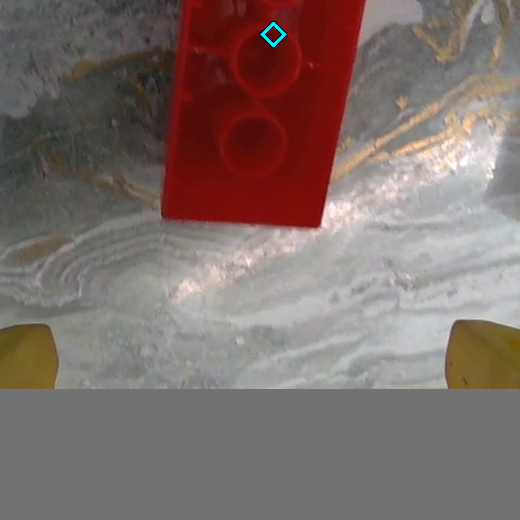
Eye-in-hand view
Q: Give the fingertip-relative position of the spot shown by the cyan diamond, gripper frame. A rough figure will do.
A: right 0 centimeters; up 5 centimeters; forward 3 centimeters
